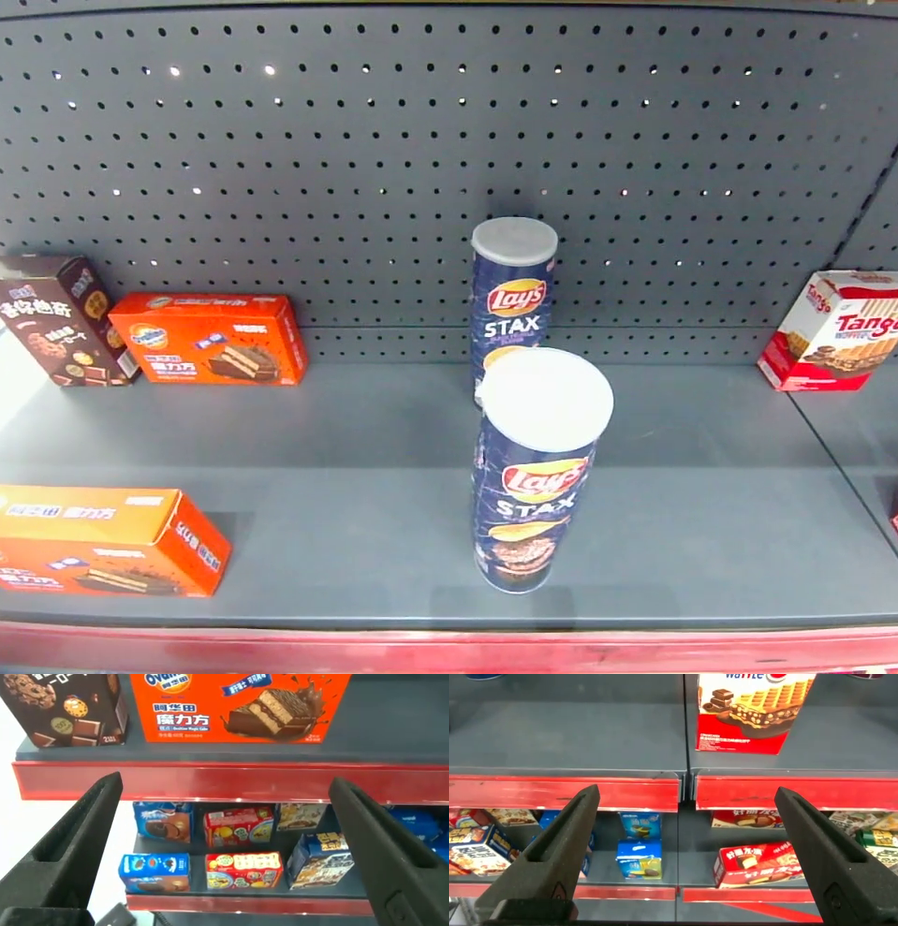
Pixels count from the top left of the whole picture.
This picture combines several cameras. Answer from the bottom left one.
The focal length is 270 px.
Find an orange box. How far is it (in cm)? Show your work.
Pixel: (241, 694)
Endpoints: (135, 696), (341, 696)
Span in pixels = 341 − 135 = 206 px
Physical span ≈ 15.7 cm
Depth = focal length × physical span ÷ span in pixels = 270 × 15.7 ÷ 206 = 20.6 cm
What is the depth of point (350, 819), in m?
0.108
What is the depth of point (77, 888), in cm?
8.6
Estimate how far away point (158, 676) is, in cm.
19.3
